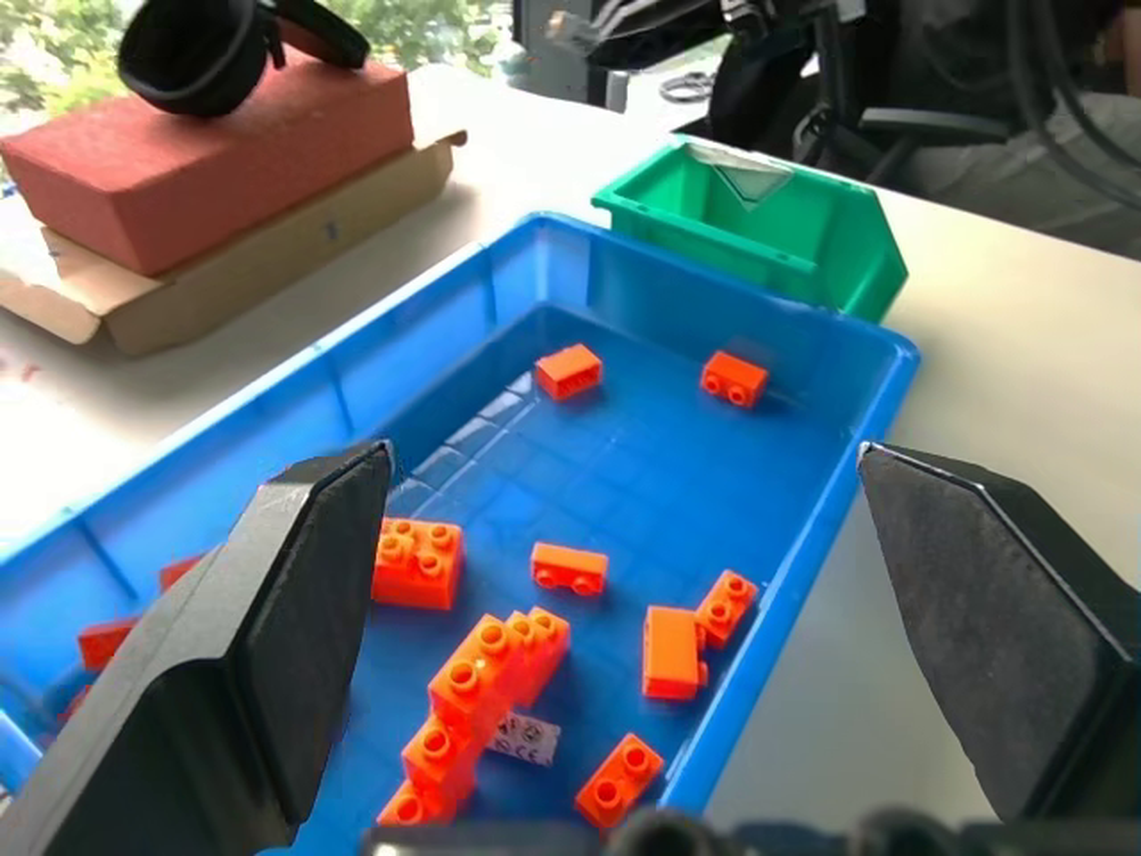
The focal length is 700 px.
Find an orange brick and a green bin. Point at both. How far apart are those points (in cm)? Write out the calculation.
Orange brick: pixel (624, 776), depth ≈ 23.0 cm
Green bin: pixel (803, 232), depth ≈ 44.9 cm
Gap in the image plane ≈ 27.7 cm
Depth gap = 44.9 - 23.0 = 21.9 cm
Total distance = sqrt(gap in the image plane^2 + depth gap^2) = sqrt(27.7^2 + 21.9^2) = 35.3 cm
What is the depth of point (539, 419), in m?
0.364
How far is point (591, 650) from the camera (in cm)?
27.1
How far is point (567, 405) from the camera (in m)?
0.371
